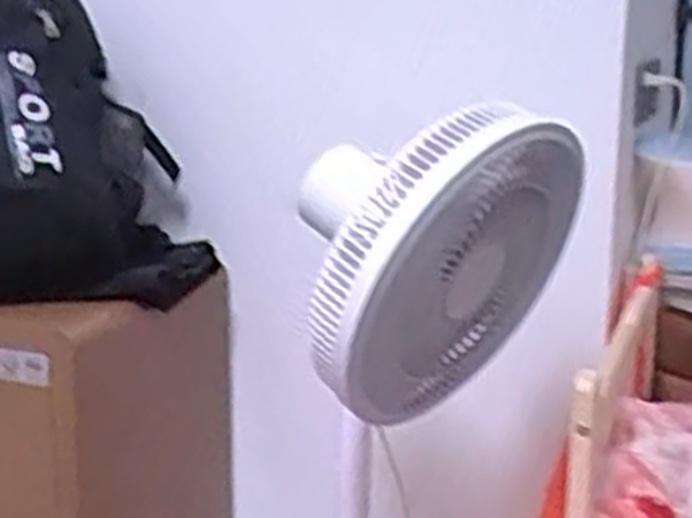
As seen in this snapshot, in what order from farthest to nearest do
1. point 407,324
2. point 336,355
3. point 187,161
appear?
point 187,161 → point 336,355 → point 407,324

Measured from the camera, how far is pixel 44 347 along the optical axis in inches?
46.32

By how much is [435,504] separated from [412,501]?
0.026 metres

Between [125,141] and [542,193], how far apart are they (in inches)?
21.31

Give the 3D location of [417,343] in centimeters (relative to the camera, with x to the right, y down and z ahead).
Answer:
(6.2, 7.5, 97.2)

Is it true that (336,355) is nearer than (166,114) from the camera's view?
Yes

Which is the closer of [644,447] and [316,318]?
[644,447]

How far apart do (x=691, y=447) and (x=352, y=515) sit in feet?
1.412

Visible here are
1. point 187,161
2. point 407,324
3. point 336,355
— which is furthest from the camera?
point 187,161

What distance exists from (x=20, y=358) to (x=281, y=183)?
0.364 metres

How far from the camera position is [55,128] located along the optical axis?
1154 mm

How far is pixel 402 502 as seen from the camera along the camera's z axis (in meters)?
1.270

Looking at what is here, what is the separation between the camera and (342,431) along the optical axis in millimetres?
1268

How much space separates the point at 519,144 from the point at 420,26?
18.2 cm

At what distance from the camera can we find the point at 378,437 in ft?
4.023

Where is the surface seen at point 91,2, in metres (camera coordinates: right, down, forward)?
(-0.316, -0.320, 1.339)

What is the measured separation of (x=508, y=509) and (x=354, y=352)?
0.320 m

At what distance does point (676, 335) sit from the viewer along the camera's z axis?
4.186ft

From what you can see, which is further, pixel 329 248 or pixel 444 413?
pixel 444 413

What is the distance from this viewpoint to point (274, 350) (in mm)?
1304

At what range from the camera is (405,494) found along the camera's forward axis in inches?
50.86

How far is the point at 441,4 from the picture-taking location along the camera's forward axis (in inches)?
26.37

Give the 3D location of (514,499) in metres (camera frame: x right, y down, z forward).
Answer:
(0.186, 0.266, 1.230)
